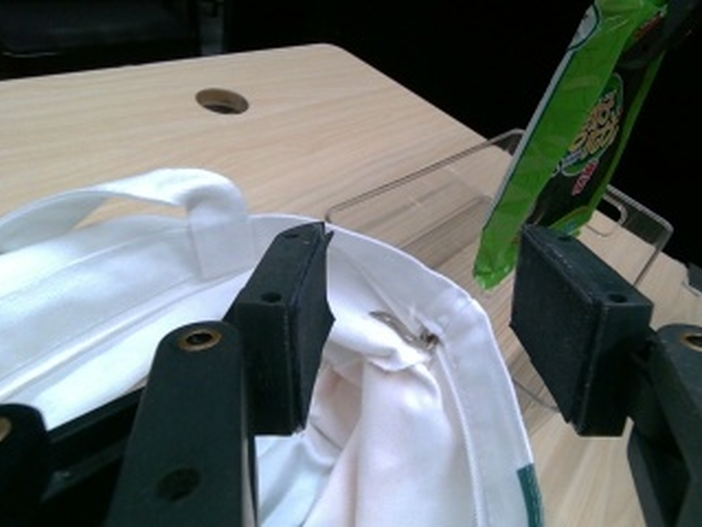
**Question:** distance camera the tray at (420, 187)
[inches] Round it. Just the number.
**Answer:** 18

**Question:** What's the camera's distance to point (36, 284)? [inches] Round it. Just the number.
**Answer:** 7

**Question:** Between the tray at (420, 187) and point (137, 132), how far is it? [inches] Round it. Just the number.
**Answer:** 10

